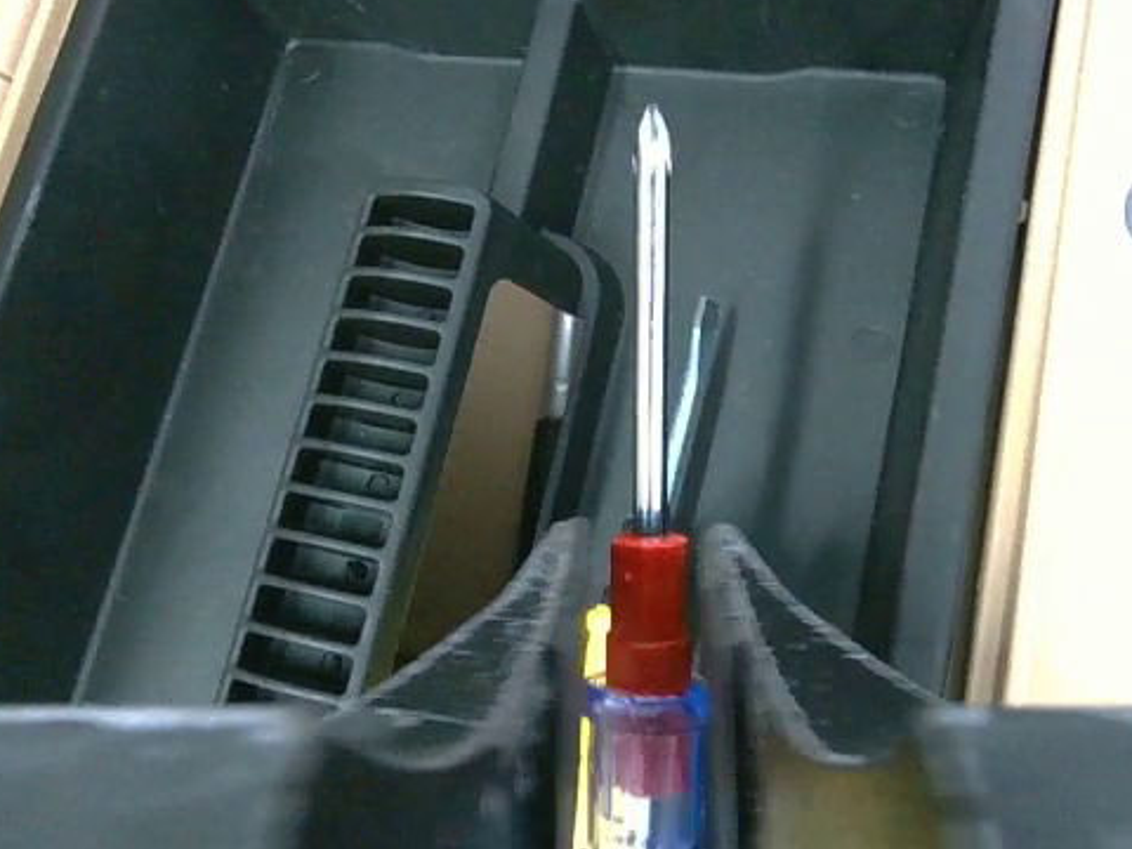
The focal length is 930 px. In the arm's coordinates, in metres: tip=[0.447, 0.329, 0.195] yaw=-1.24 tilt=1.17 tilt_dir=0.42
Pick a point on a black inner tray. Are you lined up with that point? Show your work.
Black inner tray: pixel (288, 43)
Spot straight below the gripper: (645, 546)
Offset right in the picture ≈ -0.105 m
Offset up in the picture ≈ 0.145 m
Picture right, in the arm's axes = (cos(yaw), sin(yaw)) = (cos(-1.24), sin(-1.24)) = (0.325, -0.946)
Picture up, in the arm's axes = (-sin(yaw), cos(yaw)) = (0.946, 0.325)
Move = offset right × picture right + offset up × picture up = -0.105 × (0.325, -0.946) + 0.145 × (0.946, 0.325) = (0.103, 0.146) m
Goal = tip + move = (0.447, 0.329) + (0.103, 0.146) = (0.550, 0.475) m
Length of the move = √(0.103² + 0.146²) = 0.179 m
Lined up (within 0.02 m)? 0.179 ≥ 0.02, so no
